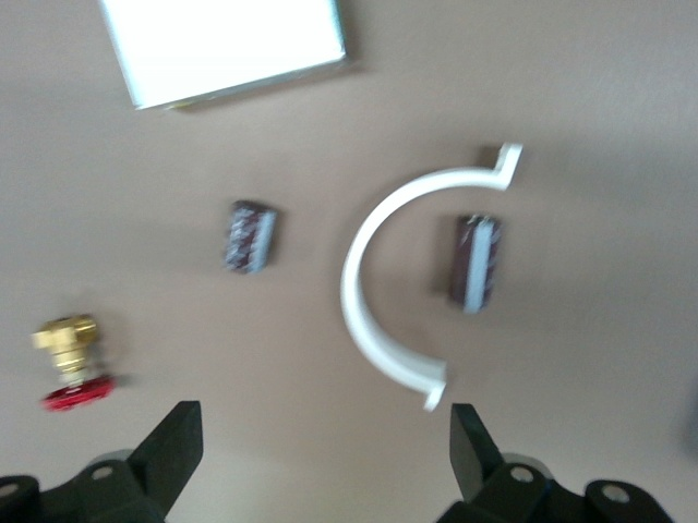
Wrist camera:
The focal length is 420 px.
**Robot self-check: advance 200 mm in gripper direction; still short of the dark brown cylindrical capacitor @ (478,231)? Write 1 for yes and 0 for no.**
0

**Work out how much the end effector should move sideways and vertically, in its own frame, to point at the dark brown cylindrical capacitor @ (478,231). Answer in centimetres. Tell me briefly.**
The gripper should go 8.9 cm right and 7.5 cm up.

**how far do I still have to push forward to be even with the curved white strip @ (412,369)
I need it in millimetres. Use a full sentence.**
Looking down the gripper's axis, the fingertips are behind the curved white strip @ (412,369) by 157 mm.

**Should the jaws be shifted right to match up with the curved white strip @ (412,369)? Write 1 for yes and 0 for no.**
1

